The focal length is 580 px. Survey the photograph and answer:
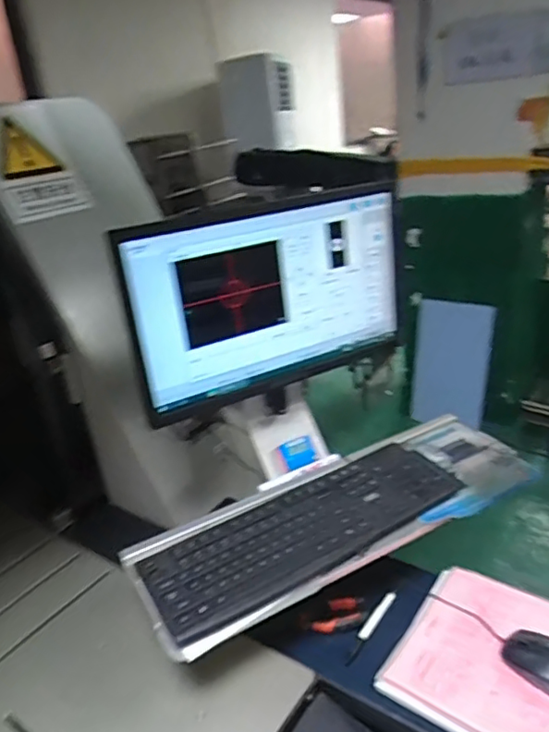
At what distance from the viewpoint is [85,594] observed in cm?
87.2

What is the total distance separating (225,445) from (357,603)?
1.314 ft

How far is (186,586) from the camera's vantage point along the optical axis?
2.258 ft

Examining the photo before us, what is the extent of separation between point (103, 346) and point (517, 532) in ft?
5.580

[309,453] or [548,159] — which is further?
[548,159]

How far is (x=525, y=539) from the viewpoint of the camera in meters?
2.033

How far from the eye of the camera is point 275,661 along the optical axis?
2.379ft

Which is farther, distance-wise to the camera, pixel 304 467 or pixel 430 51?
pixel 430 51

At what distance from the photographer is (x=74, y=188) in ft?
3.384

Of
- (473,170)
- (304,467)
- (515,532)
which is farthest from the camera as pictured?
(473,170)

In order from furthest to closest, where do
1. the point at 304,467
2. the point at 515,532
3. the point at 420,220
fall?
the point at 420,220
the point at 515,532
the point at 304,467

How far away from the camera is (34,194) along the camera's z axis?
38.55 inches

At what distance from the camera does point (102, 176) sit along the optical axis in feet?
3.495

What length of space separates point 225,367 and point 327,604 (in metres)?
0.355

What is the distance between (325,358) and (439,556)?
1282mm

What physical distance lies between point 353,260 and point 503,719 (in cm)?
61.2

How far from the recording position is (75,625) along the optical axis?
0.817 meters

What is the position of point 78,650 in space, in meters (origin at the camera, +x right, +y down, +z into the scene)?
(-0.264, 0.382, 0.775)

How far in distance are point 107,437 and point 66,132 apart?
1.797 feet

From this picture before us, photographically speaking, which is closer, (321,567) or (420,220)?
(321,567)

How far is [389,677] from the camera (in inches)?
26.81

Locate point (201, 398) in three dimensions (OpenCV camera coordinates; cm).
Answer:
(-10.2, 4.5, 79.6)

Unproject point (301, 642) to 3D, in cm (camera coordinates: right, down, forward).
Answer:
(3.5, 35.9, 74.7)
